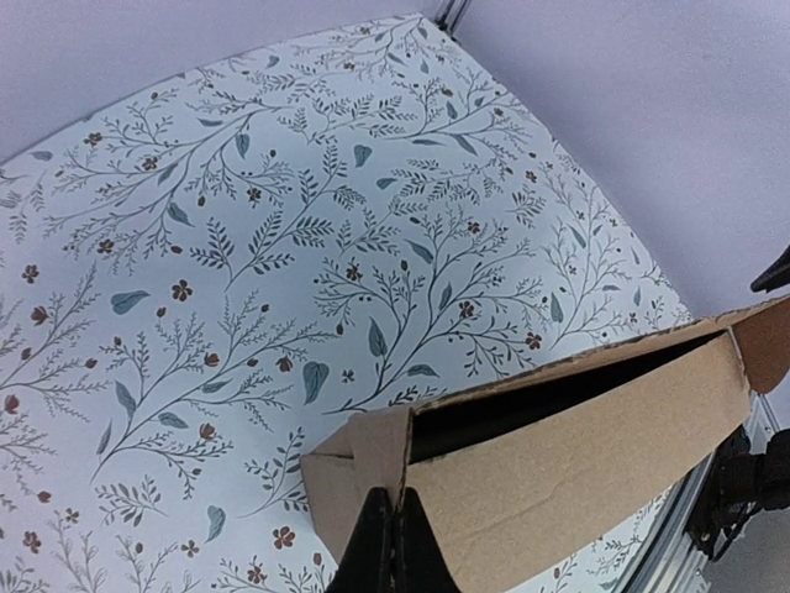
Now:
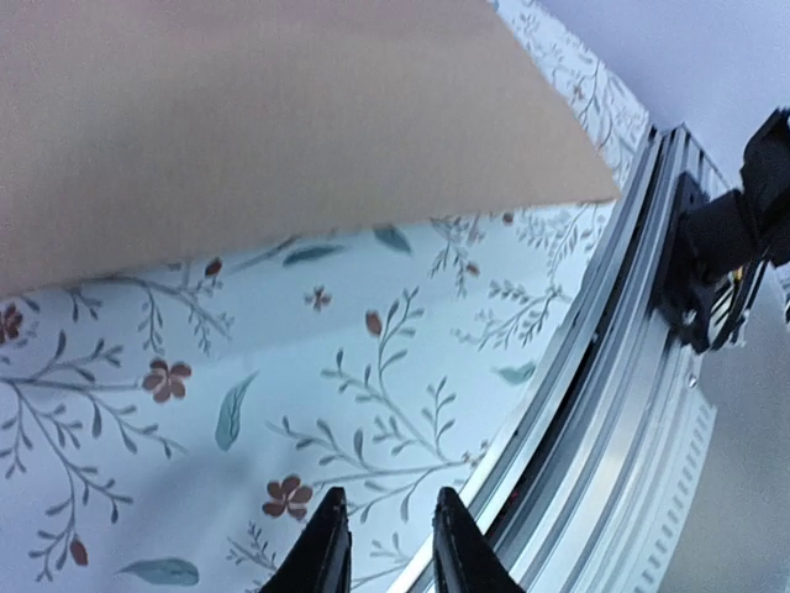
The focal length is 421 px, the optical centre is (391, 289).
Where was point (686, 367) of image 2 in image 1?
[697, 563]
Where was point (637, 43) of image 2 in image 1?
[727, 300]
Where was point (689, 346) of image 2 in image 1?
[701, 551]
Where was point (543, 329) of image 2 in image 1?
[625, 560]
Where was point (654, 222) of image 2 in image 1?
[702, 467]
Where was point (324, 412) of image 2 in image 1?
out of view
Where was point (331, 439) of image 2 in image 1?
out of view
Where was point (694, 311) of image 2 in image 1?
[709, 534]
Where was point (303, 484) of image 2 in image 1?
out of view
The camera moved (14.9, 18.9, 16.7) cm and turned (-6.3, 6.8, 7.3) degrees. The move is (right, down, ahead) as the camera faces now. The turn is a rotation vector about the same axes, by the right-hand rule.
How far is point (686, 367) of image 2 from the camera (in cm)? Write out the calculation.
Match in image 1: (697, 563)
Lens distortion: too large to triangulate
Depth: about 25.4 cm
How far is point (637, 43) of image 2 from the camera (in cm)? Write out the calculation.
Match in image 1: (727, 300)
Lens distortion: too large to triangulate
Depth: about 37.9 cm
